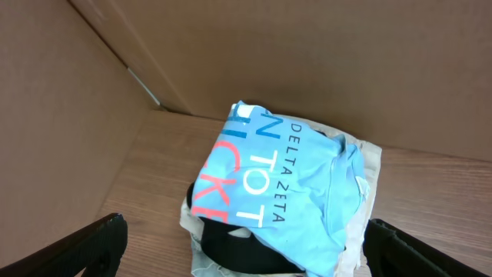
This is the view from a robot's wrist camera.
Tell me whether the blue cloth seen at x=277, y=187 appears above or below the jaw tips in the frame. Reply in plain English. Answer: The blue cloth seen at x=277, y=187 appears above the jaw tips in the frame.
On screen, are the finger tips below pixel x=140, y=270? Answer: No.
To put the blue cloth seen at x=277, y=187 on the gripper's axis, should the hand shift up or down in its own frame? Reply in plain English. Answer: It's down in the gripper's frame.
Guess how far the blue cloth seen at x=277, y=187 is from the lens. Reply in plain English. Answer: Maybe 325mm.
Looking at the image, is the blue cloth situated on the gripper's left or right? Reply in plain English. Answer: Right, as far as I can tell.
